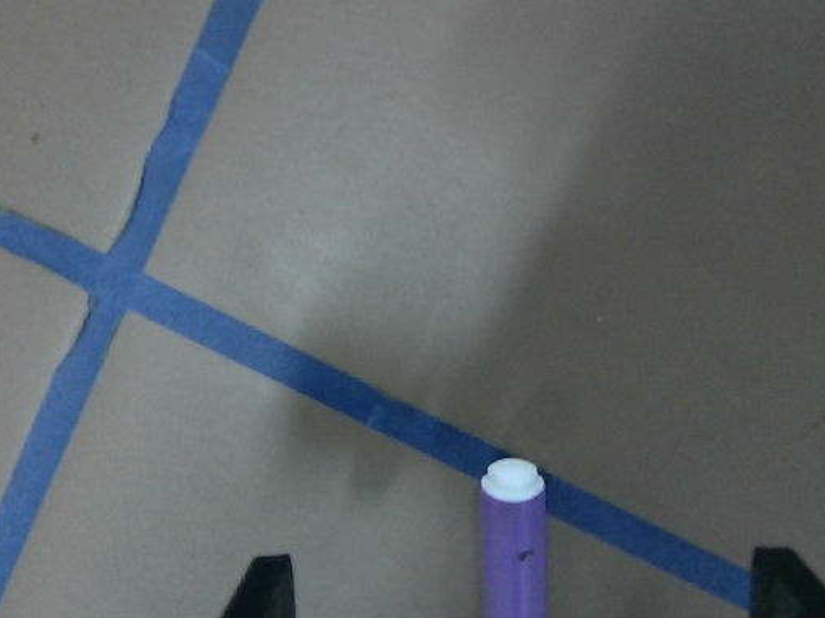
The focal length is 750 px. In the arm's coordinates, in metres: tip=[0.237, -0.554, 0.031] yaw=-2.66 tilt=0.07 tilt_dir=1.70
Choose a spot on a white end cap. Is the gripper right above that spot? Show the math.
White end cap: pixel (510, 481)
Going straight down, the gripper lands at: (513, 524)
Error right in the image ~ -0.001 m
Error up in the image ~ 0.009 m
Image right, in the arm's axes = (cos(yaw), sin(yaw)) = (cos(-2.66), sin(-2.66)) = (-0.886, -0.463)
Image up, in the arm's axes = (-sin(yaw), cos(yaw)) = (0.463, -0.886)
Move = error right * image right + error up * image up = -0.001 * (-0.886, -0.463) + 0.009 * (0.463, -0.886) = (0.005, -0.008) m
Goal = tip + move = (0.237, -0.554) + (0.005, -0.008) = (0.242, -0.562) m
Distance to move = sqrt(0.005**2 + (-0.008)**2) = 0.009 m
Lined up (within 0.02 m)? 0.009 < 0.02, so yes
